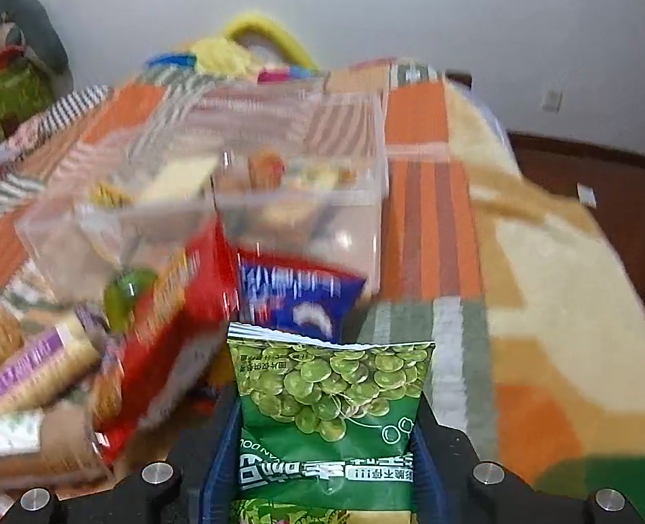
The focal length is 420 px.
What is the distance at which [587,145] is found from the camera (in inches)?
63.60

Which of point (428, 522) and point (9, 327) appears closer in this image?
point (428, 522)

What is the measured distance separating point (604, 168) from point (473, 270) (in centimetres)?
185.0

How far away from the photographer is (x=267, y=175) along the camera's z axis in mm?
302

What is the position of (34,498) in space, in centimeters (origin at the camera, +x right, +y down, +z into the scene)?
(-5.6, 4.5, 5.7)

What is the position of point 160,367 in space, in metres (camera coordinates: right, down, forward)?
(-0.062, 0.040, 0.149)

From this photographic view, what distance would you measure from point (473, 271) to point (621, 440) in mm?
132

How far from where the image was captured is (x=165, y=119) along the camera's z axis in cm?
65.3

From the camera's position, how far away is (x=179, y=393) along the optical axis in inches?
6.33

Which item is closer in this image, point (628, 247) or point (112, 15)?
point (628, 247)

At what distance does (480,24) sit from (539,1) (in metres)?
0.281

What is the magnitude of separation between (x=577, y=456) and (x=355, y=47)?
1616 millimetres

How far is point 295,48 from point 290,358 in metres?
1.615

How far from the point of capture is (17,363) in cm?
20.2

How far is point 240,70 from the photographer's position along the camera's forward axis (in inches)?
32.73

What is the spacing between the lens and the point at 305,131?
2.042ft

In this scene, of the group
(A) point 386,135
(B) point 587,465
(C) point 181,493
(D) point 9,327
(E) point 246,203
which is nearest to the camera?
(C) point 181,493

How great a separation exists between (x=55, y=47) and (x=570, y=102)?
87.62 inches

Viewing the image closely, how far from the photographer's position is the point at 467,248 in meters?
0.258

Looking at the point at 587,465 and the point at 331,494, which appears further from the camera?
the point at 587,465

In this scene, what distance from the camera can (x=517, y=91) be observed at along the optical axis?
152.1 centimetres

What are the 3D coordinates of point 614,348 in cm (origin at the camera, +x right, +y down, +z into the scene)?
(17.1, 4.7, 19.8)

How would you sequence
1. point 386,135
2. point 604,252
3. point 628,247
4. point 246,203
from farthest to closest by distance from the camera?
point 628,247 > point 386,135 > point 604,252 > point 246,203
